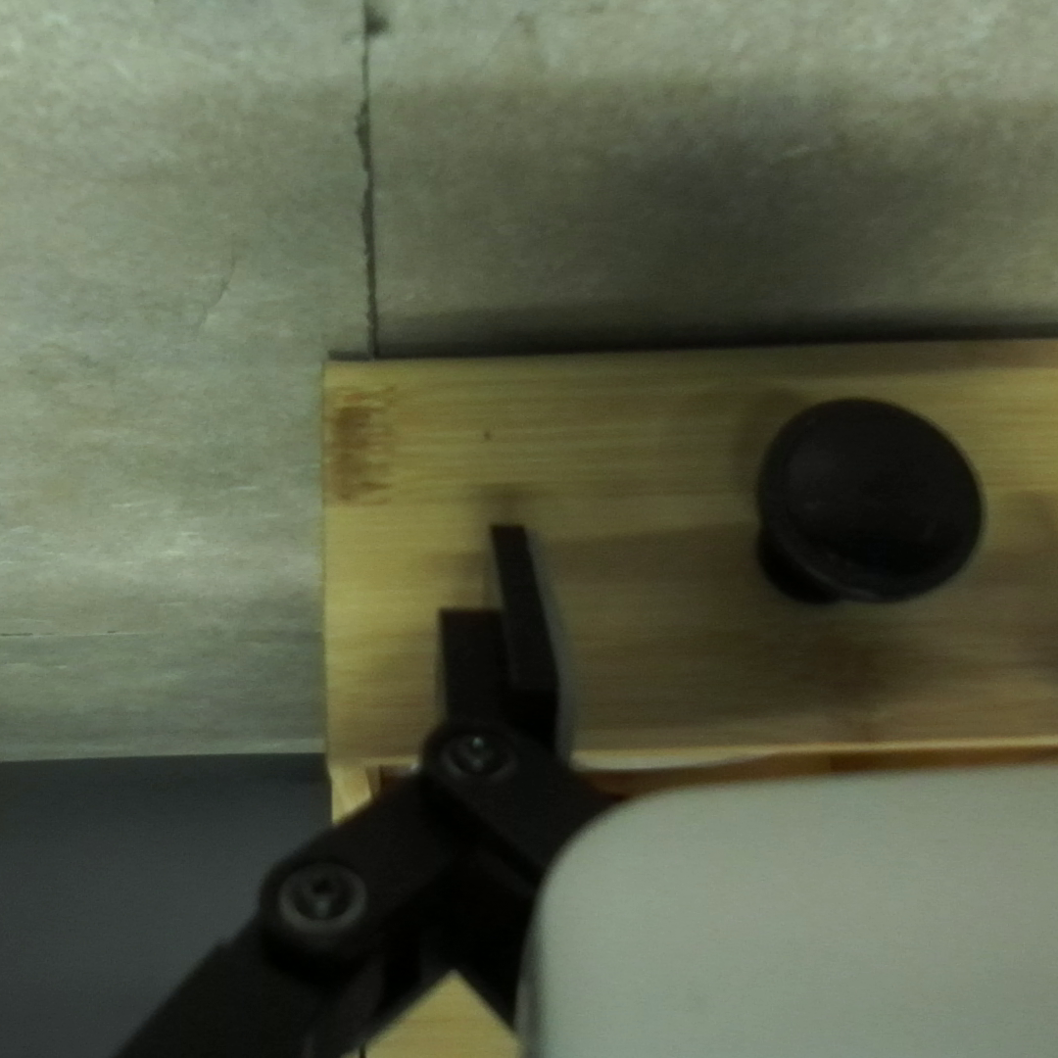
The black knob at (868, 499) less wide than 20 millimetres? Nope.
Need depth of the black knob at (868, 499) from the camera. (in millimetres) Approximately 158 millimetres.
